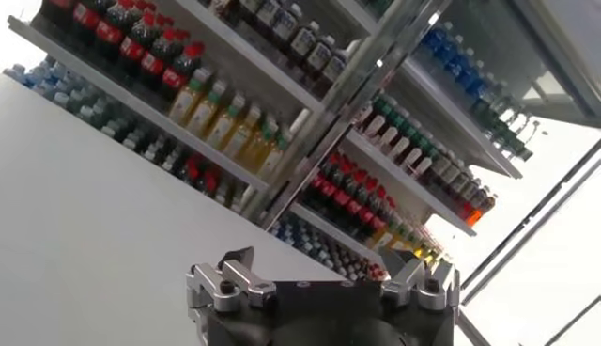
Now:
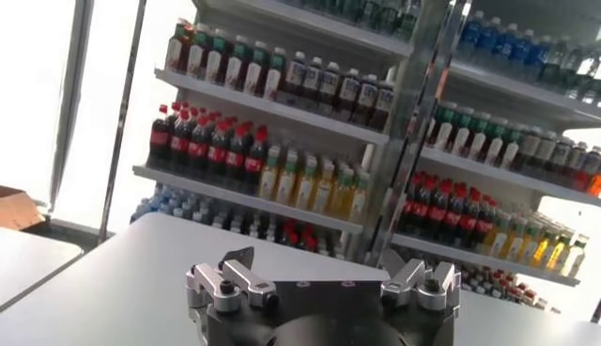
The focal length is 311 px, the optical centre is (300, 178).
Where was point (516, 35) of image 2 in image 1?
[469, 61]
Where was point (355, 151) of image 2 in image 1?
[290, 112]
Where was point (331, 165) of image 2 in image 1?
[257, 113]
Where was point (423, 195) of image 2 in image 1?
[335, 175]
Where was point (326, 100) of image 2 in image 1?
[277, 43]
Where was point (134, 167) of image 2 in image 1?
[12, 19]
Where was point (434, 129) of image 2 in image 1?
[368, 117]
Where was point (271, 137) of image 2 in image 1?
[206, 60]
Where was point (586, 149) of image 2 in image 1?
[479, 186]
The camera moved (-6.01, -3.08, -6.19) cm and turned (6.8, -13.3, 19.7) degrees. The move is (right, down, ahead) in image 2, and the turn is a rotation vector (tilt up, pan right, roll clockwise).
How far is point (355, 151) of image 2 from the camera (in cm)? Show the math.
In image 1: (290, 112)
Lens distortion: small
Without the rotation = (290, 112) rotated by (-6.8, 13.3, -19.7) degrees = (346, 144)
Parallax in x = 346 − 355 = -9 px, too small to triangulate
Depth ≈ 150.9 cm
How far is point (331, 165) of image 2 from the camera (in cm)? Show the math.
In image 1: (257, 113)
Lens distortion: small
Without the rotation = (257, 113) rotated by (-6.8, 13.3, -19.7) degrees = (316, 156)
Parallax in x = 316 − 331 = -15 px
Pixels from centre = 316 − 300 = 16 px
Depth = (focal length × move right − pixels from centre × move ahead) / parallax = (311 × (-6.01) − 16 × (-6.19)) / (-15) = (-1869.11 − (-99.04)) / (-15) = -1770.07 / (-15) = 118.0 cm
